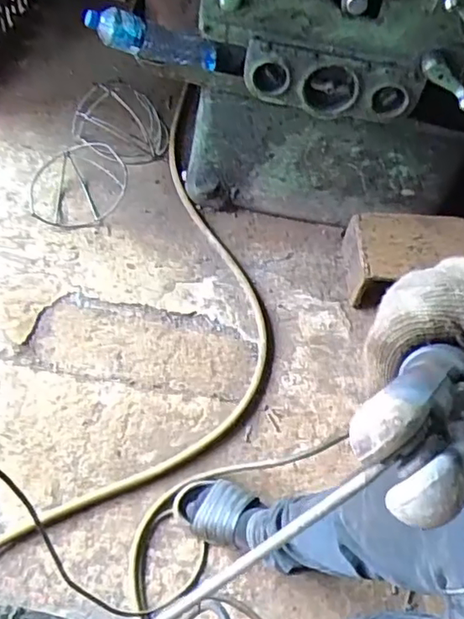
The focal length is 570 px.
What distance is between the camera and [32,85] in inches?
65.85

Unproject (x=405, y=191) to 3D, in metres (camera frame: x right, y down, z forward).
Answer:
(0.434, -0.296, 1.429)

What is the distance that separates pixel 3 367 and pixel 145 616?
0.562 metres

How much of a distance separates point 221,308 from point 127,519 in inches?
19.71

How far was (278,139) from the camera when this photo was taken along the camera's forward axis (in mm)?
1358

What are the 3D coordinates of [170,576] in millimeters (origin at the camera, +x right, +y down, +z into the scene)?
(-109, 473, 1027)

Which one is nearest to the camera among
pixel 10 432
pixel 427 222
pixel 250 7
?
pixel 250 7

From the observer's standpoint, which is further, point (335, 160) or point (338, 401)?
point (335, 160)

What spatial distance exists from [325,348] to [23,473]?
68.4 centimetres

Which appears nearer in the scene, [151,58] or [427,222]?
[151,58]

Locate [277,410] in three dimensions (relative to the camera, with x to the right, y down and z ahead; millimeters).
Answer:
(96, 212, 1215)

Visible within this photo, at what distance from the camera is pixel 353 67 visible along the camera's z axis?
1.070 meters

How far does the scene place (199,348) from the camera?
4.204 feet

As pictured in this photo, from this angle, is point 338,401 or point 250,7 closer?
point 250,7

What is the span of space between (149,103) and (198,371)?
78.6cm

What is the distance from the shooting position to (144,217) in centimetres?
144.9

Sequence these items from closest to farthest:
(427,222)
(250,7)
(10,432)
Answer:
1. (250,7)
2. (10,432)
3. (427,222)

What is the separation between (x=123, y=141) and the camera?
61.46 inches

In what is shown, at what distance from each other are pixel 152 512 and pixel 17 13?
1.517 meters

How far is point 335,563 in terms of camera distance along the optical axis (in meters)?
0.830

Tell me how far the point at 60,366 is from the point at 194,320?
30.8 cm

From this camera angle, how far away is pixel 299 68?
1.096 meters

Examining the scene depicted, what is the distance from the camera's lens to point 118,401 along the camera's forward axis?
47.05 inches
